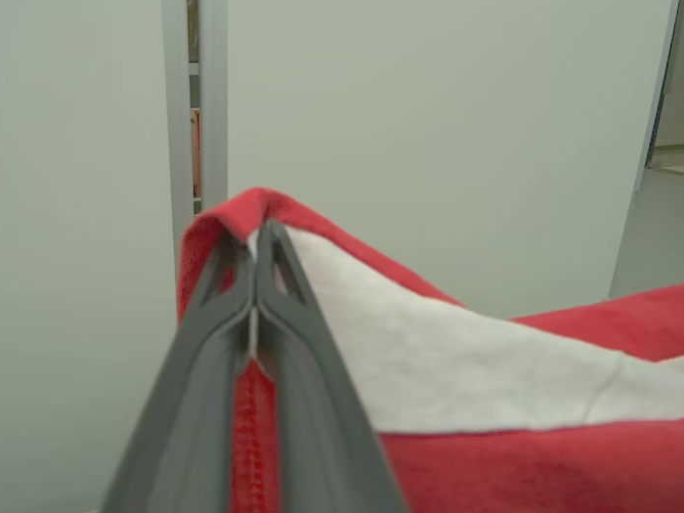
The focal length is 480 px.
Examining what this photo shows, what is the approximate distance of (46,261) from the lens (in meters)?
0.542

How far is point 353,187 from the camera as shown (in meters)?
0.768

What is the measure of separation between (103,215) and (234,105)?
22.8cm

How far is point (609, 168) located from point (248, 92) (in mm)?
841

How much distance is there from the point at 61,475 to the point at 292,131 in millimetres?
607

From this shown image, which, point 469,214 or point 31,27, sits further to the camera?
point 469,214

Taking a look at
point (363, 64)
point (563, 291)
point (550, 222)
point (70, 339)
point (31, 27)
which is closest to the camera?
point (31, 27)

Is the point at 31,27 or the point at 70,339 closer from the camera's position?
the point at 31,27

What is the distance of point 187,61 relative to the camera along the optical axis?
1.822 ft

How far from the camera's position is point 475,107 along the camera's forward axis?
85.2 centimetres

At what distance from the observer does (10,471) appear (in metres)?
0.607

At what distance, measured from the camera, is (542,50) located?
2.937 ft

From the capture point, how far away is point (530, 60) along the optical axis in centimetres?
88.5

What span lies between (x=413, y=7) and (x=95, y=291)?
0.621 m

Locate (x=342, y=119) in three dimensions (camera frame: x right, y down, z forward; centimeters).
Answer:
(0.2, -20.7, 71.6)

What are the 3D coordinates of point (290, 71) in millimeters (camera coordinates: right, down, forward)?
(-68, -258, 643)

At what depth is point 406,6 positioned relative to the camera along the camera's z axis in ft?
2.334
